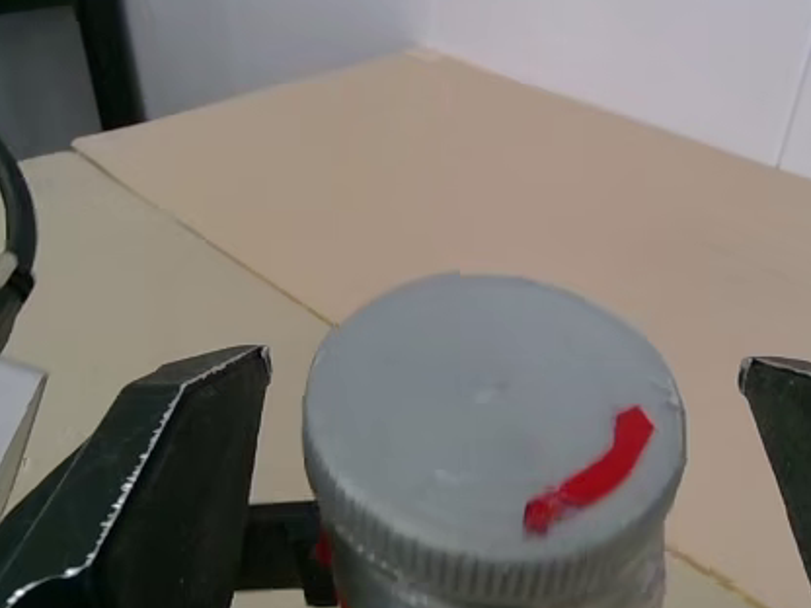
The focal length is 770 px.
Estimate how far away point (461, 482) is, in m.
0.073
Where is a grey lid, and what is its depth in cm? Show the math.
Location: (490, 418)
Opposite edges: (305, 438), (683, 438)
Apparent span = 683 - 305 = 378 px
Actual span: about 4.0 cm
Distance = focal length * actual span / apparent span = 770 * 4.0 / 378 = 8.1 cm
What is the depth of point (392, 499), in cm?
7.1
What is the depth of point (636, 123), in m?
0.721
